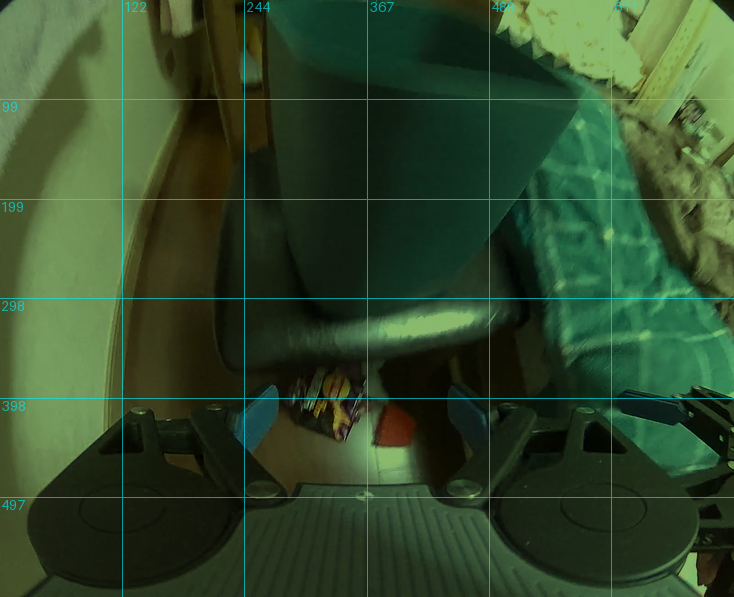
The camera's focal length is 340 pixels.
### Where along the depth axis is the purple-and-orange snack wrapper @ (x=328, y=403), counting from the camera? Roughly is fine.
78 centimetres

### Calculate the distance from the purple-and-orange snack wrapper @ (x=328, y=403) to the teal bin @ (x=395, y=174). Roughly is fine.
67 centimetres

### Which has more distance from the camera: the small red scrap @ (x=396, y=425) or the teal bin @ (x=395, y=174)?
The small red scrap

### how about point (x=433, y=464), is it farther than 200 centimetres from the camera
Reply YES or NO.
NO

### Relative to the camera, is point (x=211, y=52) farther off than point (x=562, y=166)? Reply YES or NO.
NO

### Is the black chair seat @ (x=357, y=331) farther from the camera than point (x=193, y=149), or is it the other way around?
Point (x=193, y=149)

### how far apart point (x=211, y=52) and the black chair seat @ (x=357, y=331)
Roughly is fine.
44 centimetres

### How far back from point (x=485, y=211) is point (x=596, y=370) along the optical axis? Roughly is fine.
9 centimetres

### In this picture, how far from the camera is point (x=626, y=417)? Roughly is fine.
32 centimetres

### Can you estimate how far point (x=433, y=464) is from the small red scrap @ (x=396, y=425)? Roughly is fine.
14 centimetres

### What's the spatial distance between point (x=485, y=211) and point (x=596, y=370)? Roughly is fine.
26 centimetres

